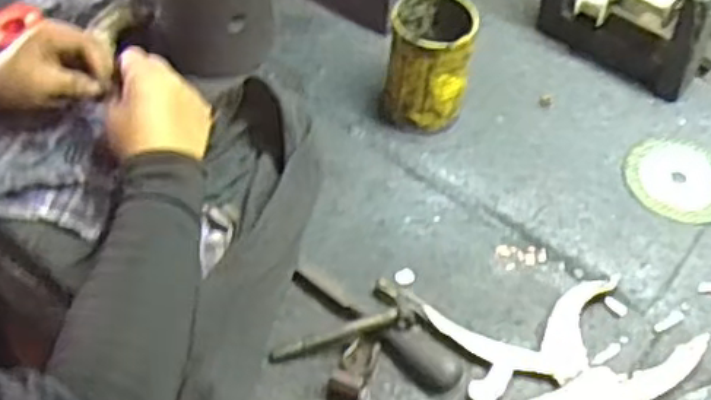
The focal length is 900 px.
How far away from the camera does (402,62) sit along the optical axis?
779 mm

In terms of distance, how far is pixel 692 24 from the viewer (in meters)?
0.789

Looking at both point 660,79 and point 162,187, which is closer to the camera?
point 162,187

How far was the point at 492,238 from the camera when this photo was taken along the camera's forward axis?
30.39 inches

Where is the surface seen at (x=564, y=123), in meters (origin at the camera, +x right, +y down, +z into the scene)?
(0.203, -0.074, 0.859)

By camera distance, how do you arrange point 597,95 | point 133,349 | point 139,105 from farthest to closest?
point 597,95
point 139,105
point 133,349

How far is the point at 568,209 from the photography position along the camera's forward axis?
31.11 inches

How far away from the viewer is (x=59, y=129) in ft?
2.680

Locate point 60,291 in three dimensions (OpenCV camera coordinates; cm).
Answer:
(-23.9, 7.4, 73.9)

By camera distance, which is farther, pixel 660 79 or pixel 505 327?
pixel 660 79

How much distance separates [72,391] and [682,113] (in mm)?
609

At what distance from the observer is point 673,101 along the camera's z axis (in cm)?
87.0

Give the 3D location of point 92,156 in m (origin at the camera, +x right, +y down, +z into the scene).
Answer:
(-0.228, -0.038, 0.785)

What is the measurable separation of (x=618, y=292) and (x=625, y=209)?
0.309 ft

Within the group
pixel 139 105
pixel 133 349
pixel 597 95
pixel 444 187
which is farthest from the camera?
pixel 597 95

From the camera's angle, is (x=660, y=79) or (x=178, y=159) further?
(x=660, y=79)

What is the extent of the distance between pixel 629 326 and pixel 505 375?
12.2 centimetres

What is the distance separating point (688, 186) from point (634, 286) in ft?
0.431

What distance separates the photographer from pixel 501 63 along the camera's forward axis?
35.27 inches

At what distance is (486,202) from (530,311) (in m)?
0.117

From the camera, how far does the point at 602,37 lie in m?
0.882

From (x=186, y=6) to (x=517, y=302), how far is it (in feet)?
1.278

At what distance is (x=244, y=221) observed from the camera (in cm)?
75.7
